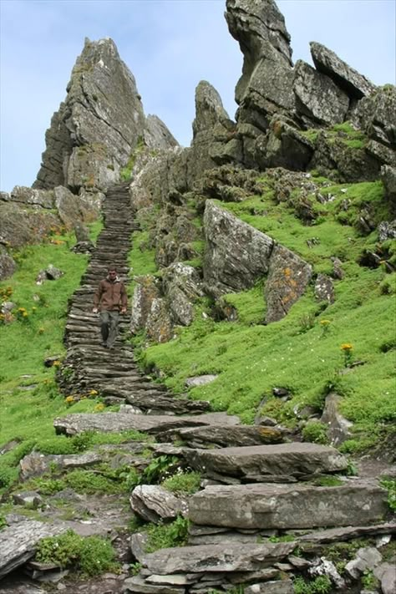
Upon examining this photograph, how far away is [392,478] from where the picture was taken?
9367 millimetres

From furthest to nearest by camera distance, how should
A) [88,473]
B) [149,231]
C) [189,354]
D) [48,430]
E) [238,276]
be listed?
1. [149,231]
2. [238,276]
3. [189,354]
4. [48,430]
5. [88,473]

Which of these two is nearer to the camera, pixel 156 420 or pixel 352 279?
pixel 156 420

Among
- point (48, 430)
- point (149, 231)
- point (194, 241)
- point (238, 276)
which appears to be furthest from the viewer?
point (149, 231)

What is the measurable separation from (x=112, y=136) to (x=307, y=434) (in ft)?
223

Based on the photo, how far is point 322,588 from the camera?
7.10m

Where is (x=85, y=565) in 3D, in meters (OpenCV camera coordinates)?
(-1.66, 3.95, 8.34)

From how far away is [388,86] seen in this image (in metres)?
33.5

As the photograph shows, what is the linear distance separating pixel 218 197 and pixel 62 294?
41.7 ft

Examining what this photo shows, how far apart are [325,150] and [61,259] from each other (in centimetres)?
2180

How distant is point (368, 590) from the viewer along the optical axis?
6.85m

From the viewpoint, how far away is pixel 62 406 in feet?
68.0

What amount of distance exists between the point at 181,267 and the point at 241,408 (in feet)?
54.9

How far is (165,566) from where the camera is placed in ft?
24.9

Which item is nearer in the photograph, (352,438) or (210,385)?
(352,438)

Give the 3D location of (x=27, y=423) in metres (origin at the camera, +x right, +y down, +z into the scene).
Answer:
(-5.80, 4.28, 19.22)

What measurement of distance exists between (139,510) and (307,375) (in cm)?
716

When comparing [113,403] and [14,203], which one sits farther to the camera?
[14,203]

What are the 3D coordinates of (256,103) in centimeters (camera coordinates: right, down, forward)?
(468, -1539, 4497)

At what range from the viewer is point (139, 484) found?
11297mm

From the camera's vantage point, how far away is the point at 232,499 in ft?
27.3

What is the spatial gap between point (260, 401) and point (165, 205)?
3554 cm

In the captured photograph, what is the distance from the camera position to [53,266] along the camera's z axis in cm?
4325
